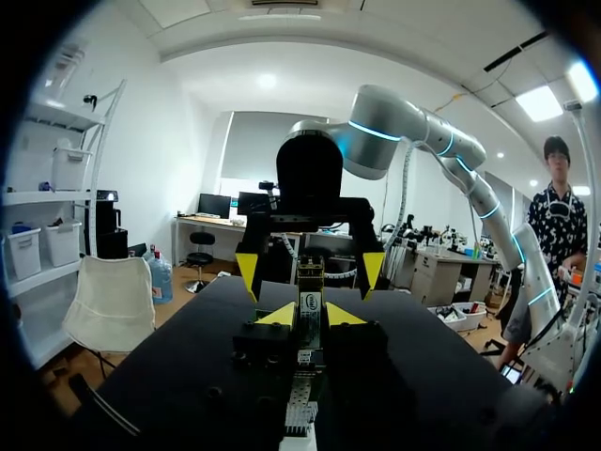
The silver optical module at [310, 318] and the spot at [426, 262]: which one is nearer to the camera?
The silver optical module at [310, 318] is closest.
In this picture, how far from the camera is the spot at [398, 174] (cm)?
About 293.7 cm from the camera.
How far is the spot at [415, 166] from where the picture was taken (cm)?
I'd say 283.3 cm.
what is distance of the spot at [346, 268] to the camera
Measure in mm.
About 2828 mm.
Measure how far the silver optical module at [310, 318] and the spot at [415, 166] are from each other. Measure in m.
Roughly 3.427 m.
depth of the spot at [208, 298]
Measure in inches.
The spot at [208, 298] sits about 18.0 in away.
